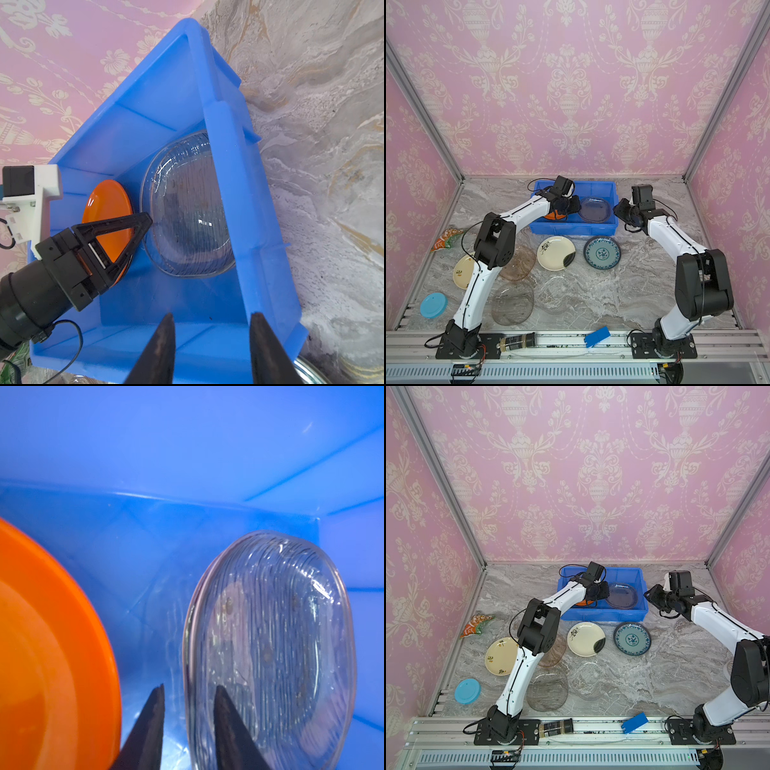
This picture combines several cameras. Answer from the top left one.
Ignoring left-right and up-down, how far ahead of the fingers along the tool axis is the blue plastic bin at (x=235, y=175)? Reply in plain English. The remaining forward travel before the fingers are even with the blue plastic bin at (x=235, y=175) is 0.064 m.
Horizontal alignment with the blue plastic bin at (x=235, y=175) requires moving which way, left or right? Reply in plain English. The blue plastic bin at (x=235, y=175) is positioned to the gripper's right.
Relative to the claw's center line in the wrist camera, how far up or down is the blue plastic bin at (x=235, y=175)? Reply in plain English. In the gripper's own frame, the blue plastic bin at (x=235, y=175)'s up/down displacement from the approach line is 0.037 m up.
